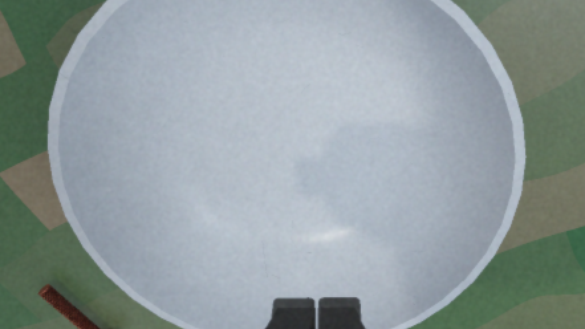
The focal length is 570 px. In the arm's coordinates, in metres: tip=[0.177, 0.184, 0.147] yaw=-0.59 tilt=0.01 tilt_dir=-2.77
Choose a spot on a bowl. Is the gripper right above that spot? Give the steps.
Bowl: pixel (285, 138)
Going straight down, the gripper lands at: (324, 136)
Error right in the picture ≈ -0.014 m
Error up in the picture ≈ -0.001 m
Picture right, in the arm's axes = (cos(yaw), sin(yaw)) = (cos(-0.59), sin(-0.59)) = (0.831, -0.556)
Picture up, in the arm's axes = (-sin(yaw), cos(yaw)) = (0.556, 0.831)
Move = error right * picture right + error up * picture up = -0.014 * (0.831, -0.556) + (-0.001) * (0.556, 0.831) = (-0.012, 0.007) m
New position = tip + move = (0.177, 0.184) + (-0.012, 0.007) = (0.165, 0.191) m
Distance to move = sqrt((-0.012)^2 + 0.007^2) = 0.014 m
Lined up (within 0.02 m)? 0.014 < 0.02, so yes
